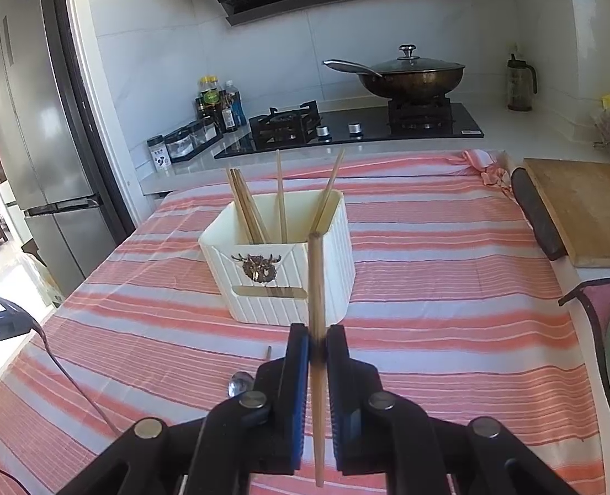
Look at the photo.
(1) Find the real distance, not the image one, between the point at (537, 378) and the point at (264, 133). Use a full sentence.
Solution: Between the point at (537, 378) and the point at (264, 133), the distance is 98.0 centimetres.
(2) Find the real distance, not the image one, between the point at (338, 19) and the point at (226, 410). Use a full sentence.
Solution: Between the point at (338, 19) and the point at (226, 410), the distance is 131.8 centimetres.
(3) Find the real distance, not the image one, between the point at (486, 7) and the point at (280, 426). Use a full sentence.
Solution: Between the point at (486, 7) and the point at (280, 426), the distance is 134.1 centimetres.
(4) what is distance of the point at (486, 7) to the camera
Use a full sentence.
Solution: The estimated depth of the point at (486, 7) from the camera is 84.5 centimetres.
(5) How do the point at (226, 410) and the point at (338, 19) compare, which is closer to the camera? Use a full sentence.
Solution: Looking at the point at (226, 410) and the point at (338, 19), what sits nearer the lens is the point at (226, 410).
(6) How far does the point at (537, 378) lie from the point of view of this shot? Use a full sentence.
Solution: The distance between the camera and the point at (537, 378) comes out to 25.8 centimetres.
